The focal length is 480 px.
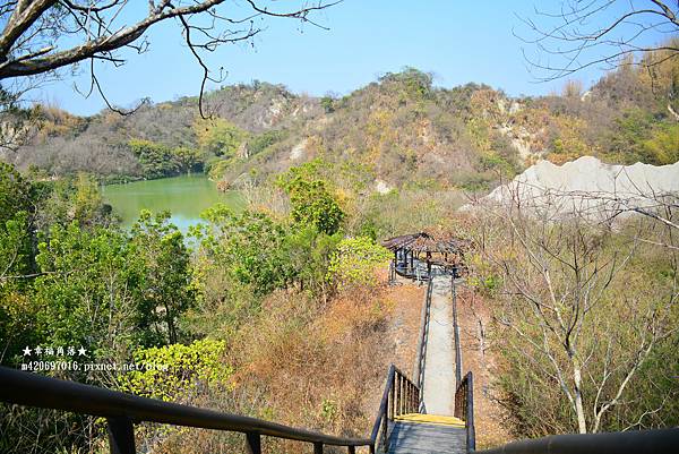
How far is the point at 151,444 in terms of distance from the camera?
598 cm

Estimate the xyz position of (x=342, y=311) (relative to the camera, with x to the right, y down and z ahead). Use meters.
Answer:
(0.08, 2.45, 13.75)

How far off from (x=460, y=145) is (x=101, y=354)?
136 feet

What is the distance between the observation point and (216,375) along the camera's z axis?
764 cm

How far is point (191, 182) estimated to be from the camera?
193 feet

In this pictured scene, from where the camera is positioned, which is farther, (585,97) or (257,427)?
(585,97)

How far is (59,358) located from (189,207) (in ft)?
117

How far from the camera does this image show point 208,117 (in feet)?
10.7

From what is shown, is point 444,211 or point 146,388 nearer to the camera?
point 146,388

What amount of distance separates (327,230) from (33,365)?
12441 millimetres

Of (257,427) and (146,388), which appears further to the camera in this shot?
(146,388)

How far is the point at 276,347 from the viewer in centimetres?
1013

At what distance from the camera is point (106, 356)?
8.48 metres

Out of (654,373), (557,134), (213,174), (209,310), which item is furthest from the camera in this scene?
(213,174)

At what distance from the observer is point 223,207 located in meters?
15.5

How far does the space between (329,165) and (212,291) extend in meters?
10.3

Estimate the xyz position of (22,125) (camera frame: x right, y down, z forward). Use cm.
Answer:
(-464, -149, 696)

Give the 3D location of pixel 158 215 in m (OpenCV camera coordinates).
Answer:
(-4.43, -0.28, 11.66)

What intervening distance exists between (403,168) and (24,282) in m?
36.9

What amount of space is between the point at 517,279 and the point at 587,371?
1570 millimetres

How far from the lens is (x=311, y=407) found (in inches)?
331

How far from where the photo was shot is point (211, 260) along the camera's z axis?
54.1ft

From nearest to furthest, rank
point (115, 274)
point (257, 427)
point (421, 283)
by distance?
point (257, 427)
point (115, 274)
point (421, 283)
